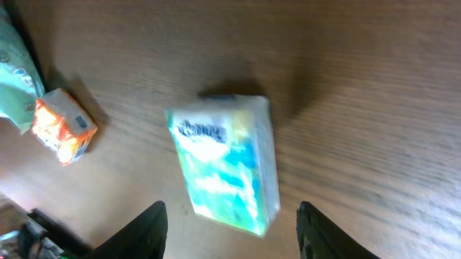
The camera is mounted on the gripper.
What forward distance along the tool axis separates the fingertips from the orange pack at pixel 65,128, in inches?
About 4.6 inches along the axis.
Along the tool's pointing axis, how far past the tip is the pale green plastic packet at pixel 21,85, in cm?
Something like 14.7 centimetres.
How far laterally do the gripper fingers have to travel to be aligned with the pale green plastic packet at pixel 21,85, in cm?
For the pale green plastic packet at pixel 21,85: 20.0 centimetres left.
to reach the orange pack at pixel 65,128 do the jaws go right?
No.
